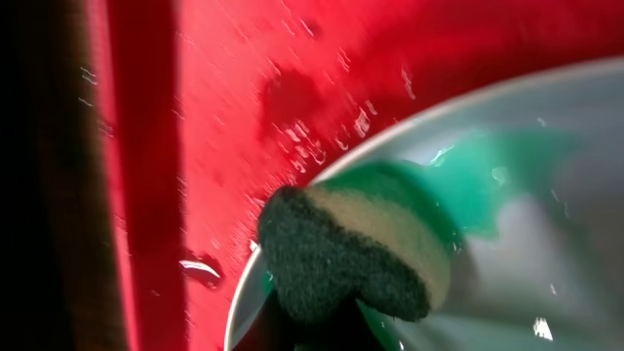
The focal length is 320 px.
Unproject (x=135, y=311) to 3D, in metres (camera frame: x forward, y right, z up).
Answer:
(0.104, -0.059, -0.045)

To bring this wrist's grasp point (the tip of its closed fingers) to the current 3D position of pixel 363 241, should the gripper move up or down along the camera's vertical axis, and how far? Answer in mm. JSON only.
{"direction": "up", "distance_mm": 19}

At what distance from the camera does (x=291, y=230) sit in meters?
0.070

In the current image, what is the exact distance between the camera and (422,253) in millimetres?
78

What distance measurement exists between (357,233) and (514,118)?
0.146 feet

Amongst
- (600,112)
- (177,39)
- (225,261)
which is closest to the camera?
(600,112)

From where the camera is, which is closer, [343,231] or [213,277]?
[343,231]

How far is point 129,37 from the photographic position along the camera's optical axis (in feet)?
0.264

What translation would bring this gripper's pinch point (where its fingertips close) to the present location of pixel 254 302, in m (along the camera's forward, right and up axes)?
(0.011, -0.019, -0.009)

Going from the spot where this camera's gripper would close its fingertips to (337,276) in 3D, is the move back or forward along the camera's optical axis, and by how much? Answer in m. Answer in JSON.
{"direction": "back", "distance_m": 0.025}

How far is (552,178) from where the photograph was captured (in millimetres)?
74

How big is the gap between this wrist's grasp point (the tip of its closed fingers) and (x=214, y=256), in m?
0.036

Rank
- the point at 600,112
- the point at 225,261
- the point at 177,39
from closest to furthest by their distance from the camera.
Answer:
the point at 600,112, the point at 177,39, the point at 225,261

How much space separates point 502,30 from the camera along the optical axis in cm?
7.3

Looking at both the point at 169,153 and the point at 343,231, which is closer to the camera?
the point at 343,231

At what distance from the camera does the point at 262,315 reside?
2.65 inches

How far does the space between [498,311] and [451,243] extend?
0.025 m

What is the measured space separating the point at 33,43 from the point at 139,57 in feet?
0.161

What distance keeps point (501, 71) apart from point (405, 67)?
2.3 cm

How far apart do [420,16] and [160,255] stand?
0.345ft

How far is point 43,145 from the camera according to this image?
113 mm

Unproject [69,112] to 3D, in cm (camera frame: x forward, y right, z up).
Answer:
(10.7, -8.3, 2.2)

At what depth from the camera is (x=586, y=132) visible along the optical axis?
7.0 cm

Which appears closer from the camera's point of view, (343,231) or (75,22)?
(343,231)

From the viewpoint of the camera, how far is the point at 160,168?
0.317 ft

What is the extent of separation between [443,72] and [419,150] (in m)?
0.020

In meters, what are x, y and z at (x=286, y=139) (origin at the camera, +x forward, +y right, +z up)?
(0.091, -0.008, 0.010)
